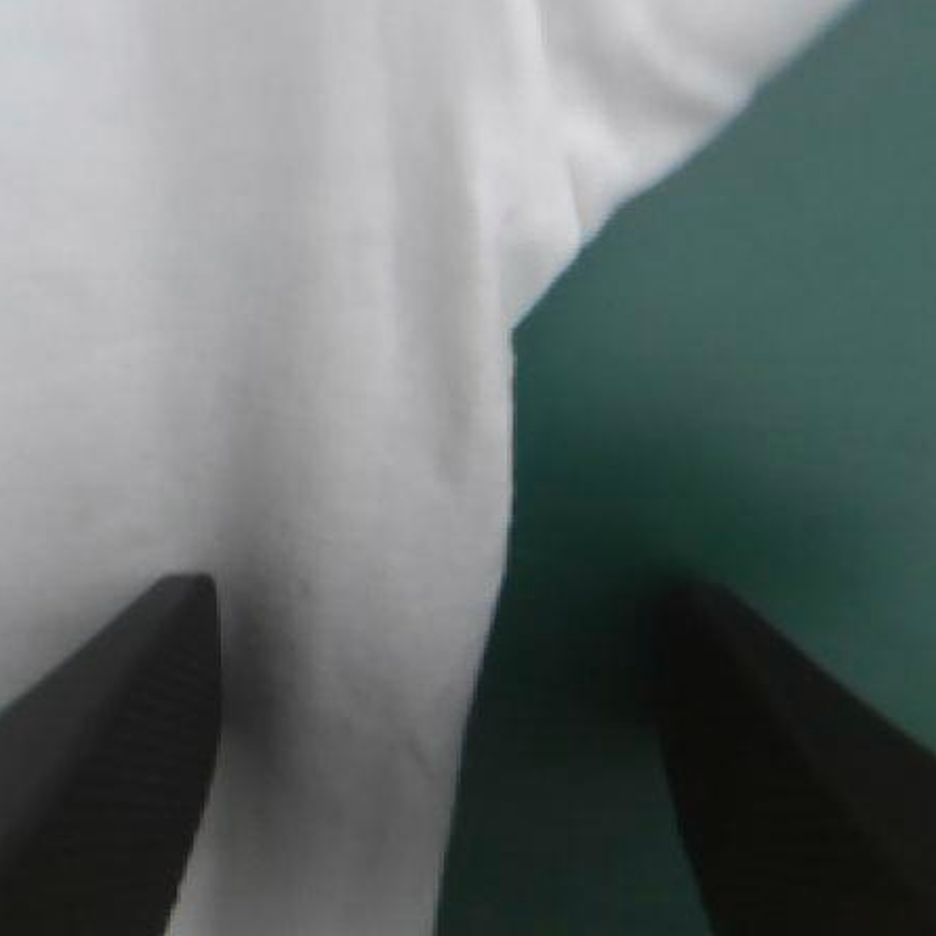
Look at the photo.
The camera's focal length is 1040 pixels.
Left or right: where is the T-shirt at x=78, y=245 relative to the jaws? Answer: left
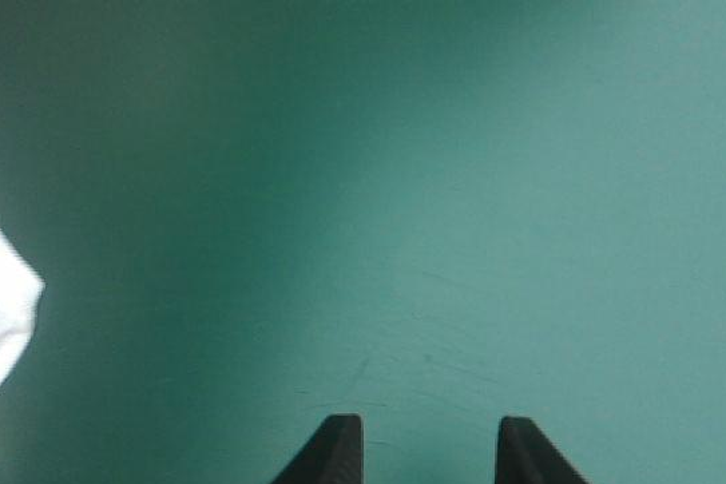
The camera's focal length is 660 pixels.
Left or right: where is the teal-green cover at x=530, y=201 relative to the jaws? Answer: right
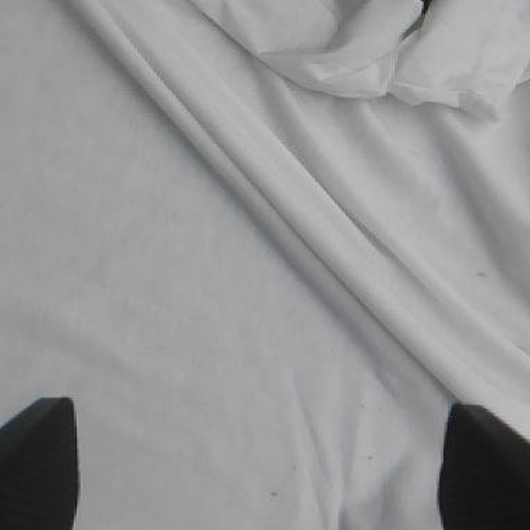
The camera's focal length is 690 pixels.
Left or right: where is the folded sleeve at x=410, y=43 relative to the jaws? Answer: right
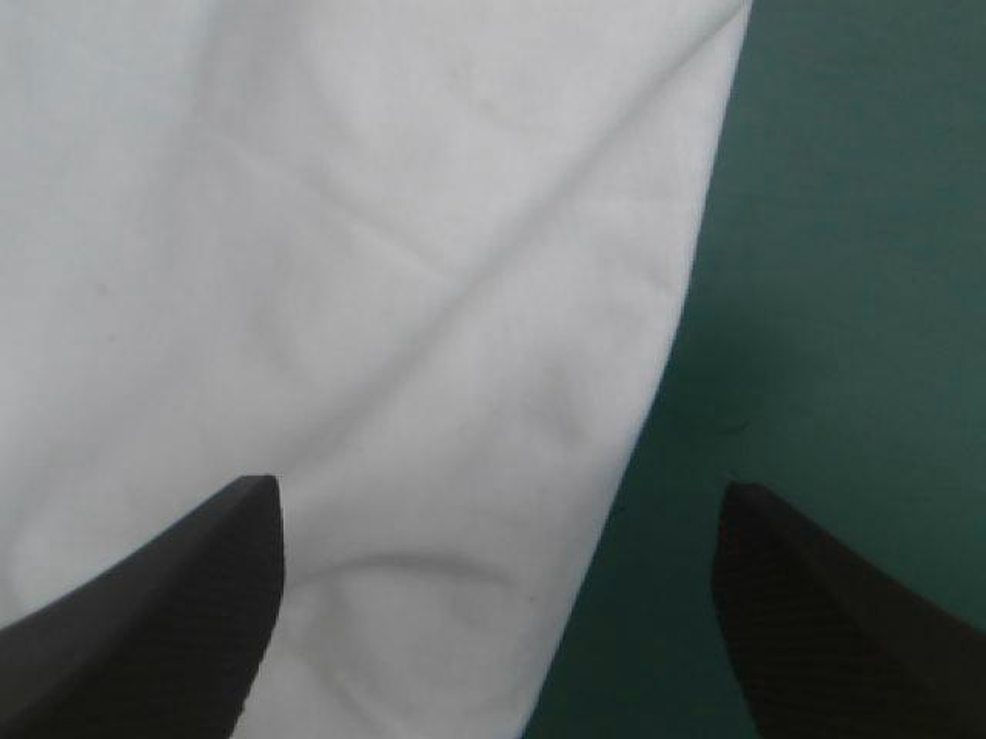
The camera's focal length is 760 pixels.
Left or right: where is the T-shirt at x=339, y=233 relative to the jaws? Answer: left
